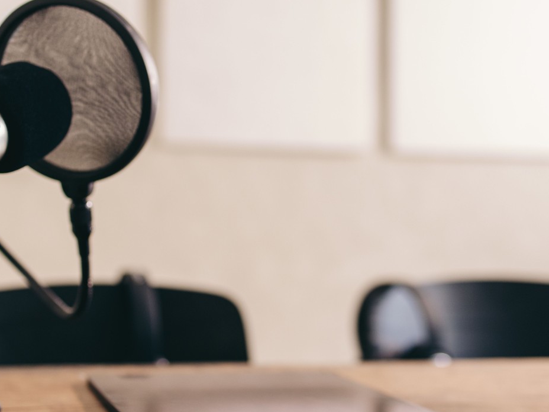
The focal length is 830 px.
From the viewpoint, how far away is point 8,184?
7.82 feet

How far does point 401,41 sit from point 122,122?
2054mm

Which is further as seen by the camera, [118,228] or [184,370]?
[118,228]

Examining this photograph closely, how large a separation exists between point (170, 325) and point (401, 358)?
0.44 meters

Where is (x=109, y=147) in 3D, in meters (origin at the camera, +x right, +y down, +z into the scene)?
(-0.15, -0.05, 0.74)

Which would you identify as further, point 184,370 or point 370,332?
point 370,332

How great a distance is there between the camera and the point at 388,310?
1638 mm

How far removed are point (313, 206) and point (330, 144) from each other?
0.66ft

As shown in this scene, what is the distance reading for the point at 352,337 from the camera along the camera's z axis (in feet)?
8.73

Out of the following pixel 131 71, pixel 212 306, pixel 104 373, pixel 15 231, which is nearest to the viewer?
pixel 131 71

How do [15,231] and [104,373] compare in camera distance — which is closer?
[104,373]

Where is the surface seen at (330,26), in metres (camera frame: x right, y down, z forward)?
(0.17, -0.56, 2.59)

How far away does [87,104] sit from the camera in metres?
0.73

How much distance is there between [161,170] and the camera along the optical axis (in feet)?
8.14

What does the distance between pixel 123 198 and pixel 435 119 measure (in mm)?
1025

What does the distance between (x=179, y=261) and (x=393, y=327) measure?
1017 millimetres

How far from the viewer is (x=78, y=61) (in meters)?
0.72

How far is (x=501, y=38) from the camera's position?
108 inches

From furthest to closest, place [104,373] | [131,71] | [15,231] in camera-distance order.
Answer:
[15,231] > [104,373] > [131,71]

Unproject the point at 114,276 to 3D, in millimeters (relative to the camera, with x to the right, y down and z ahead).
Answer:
(-471, 206, 2411)

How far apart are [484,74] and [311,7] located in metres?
0.61

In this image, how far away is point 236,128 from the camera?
2.50 meters

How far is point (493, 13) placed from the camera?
2742mm
